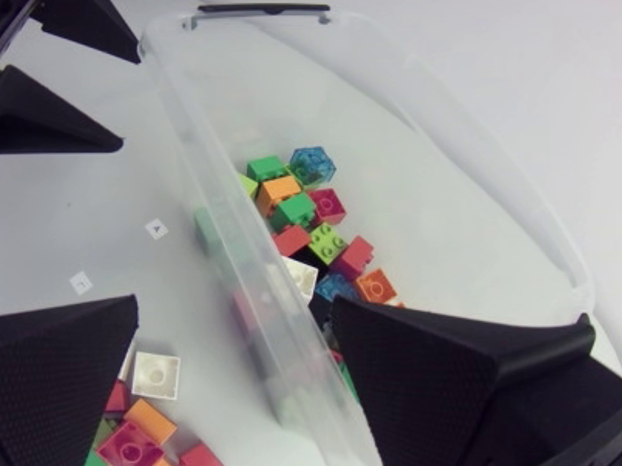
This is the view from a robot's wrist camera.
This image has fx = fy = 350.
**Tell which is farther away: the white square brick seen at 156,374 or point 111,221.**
point 111,221

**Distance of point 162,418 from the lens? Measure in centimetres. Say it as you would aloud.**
nineteen centimetres

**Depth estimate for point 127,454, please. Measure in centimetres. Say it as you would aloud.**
sixteen centimetres

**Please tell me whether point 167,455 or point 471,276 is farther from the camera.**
point 471,276

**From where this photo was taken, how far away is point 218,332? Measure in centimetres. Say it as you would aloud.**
twenty-six centimetres

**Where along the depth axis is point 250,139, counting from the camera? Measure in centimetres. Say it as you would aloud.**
thirty-eight centimetres

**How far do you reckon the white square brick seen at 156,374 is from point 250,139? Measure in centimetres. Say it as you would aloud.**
twenty-seven centimetres

